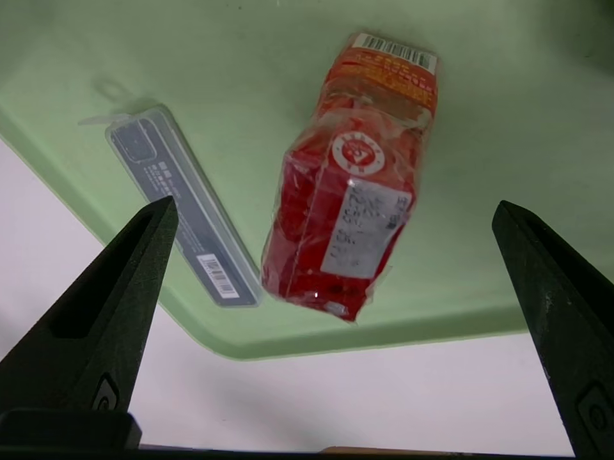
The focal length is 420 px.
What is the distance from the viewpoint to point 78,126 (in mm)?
228

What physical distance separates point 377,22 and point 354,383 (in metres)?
0.233

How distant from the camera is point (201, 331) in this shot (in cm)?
30.8

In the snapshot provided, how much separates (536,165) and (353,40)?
85mm

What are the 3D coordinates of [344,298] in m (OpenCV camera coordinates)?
(0.009, 0.017, 0.103)

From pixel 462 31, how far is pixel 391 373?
20.8 cm

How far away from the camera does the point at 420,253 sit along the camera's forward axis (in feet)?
0.671

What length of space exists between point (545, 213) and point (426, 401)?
162 mm

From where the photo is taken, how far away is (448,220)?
7.40 inches

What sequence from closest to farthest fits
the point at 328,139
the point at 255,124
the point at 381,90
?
the point at 328,139
the point at 381,90
the point at 255,124

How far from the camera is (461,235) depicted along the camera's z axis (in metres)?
0.190

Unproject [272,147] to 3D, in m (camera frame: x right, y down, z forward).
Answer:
(-0.016, -0.039, 0.196)

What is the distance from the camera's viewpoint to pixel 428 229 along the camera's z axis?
19.4cm

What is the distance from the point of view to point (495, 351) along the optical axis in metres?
0.228

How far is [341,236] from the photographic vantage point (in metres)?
0.092

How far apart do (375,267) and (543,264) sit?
0.037 metres

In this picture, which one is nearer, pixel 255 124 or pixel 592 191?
pixel 592 191

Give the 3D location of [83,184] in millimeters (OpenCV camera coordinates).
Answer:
(-141, -28, 257)

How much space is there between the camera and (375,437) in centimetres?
32.9

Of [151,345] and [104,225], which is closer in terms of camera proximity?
[104,225]

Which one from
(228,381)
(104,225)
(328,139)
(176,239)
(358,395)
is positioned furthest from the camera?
(228,381)

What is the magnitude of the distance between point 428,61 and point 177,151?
12.3 centimetres

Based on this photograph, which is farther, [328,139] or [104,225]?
[104,225]
